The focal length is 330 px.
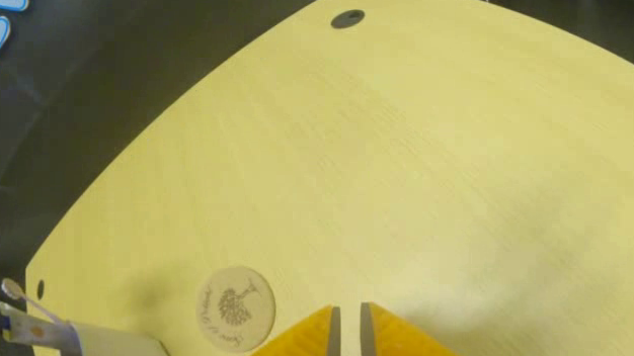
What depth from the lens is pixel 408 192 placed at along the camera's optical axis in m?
0.252

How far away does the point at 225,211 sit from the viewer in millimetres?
330

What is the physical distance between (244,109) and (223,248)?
0.697ft

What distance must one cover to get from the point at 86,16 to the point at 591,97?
65.1cm

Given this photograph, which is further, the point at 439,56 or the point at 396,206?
the point at 439,56

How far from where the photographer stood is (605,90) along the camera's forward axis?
204 millimetres

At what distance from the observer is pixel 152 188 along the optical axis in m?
0.428

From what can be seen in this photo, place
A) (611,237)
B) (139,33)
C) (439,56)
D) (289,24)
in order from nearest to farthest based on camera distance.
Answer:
1. (611,237)
2. (439,56)
3. (139,33)
4. (289,24)

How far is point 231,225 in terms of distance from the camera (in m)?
0.315

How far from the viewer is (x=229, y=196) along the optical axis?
1.113 ft

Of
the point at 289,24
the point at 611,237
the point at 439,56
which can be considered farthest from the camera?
the point at 289,24

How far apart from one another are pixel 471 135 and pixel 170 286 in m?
0.330

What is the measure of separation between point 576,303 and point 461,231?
10.3cm

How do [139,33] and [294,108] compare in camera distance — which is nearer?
[294,108]

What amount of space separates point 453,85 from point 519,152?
10.4cm

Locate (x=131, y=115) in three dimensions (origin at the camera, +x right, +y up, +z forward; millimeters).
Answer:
(-349, 137, 550)

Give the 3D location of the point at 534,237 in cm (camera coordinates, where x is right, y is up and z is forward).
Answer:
(14.5, -4.3, 18.7)

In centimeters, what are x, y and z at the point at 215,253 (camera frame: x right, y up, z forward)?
(-9.8, -8.1, 30.4)

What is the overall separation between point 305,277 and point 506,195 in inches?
6.60

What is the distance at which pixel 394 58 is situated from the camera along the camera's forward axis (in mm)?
347

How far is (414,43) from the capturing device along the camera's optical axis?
34.5 cm

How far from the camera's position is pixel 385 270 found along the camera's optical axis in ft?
0.745

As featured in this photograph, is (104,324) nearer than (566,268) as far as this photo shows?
No
